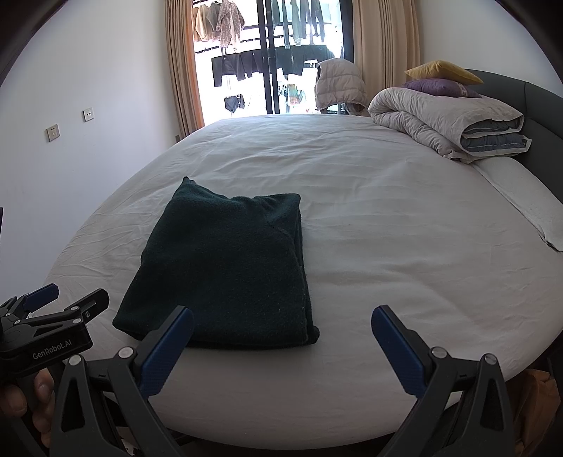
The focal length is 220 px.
Query: The surface at <424, 232> farther than the surface at <336, 384> by (millimeters)? A rough figure will do. Leave out the unit.
Result: 169
Query: what's the real distance the surface at <235, 380> to the surface at <227, 187>
Report lengths in millimeters. A rough figure will do. Leave out the unit.
Result: 420
Query: distance the surface at <337, 119> and the surface at <336, 384>
Report lengths in millimeters. A rough figure will do. Leave out the unit.
Result: 1440
